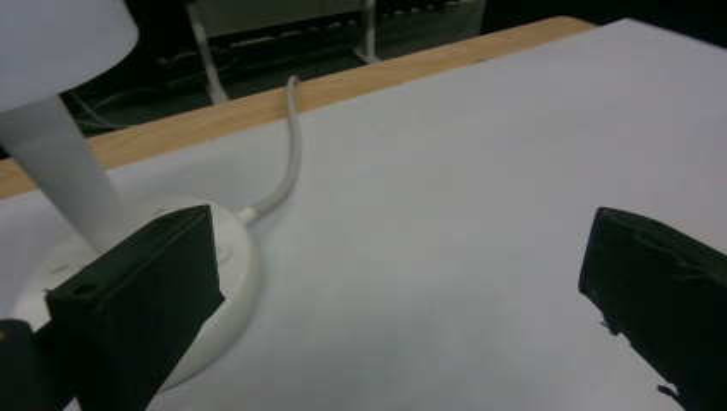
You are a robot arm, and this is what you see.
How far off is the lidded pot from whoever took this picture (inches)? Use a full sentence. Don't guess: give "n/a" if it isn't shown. n/a
More than 4in between the camera and pixel x=427, y=283? Return a boolean. True
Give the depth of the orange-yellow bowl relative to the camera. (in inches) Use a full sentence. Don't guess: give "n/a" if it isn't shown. n/a
